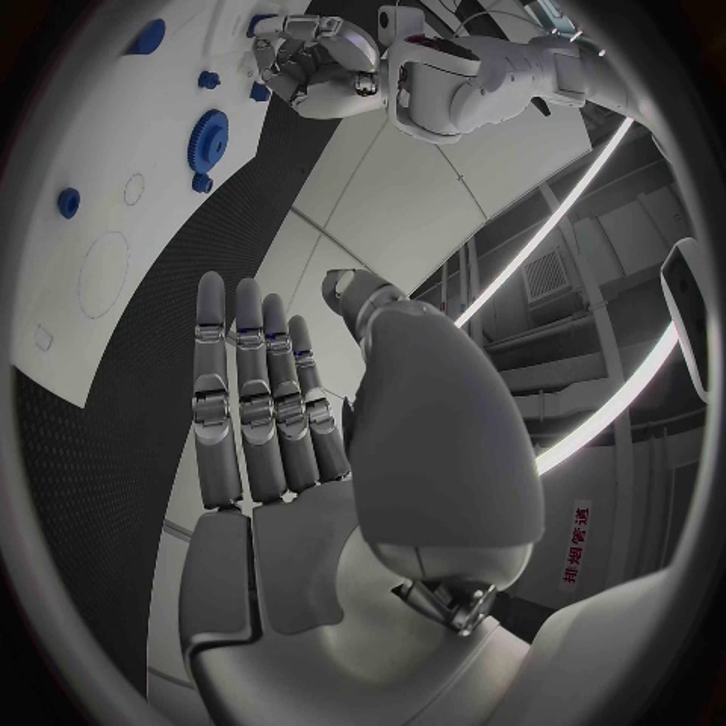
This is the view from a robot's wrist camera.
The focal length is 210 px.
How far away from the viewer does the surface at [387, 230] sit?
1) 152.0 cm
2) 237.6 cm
1)
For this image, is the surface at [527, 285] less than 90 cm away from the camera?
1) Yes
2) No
2)
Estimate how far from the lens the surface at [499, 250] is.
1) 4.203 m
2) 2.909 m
2)
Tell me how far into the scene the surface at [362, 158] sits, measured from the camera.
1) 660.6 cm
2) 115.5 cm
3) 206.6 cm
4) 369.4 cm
2)
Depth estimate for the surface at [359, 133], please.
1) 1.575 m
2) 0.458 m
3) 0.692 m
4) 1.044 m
4)
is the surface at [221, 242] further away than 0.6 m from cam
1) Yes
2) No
2)
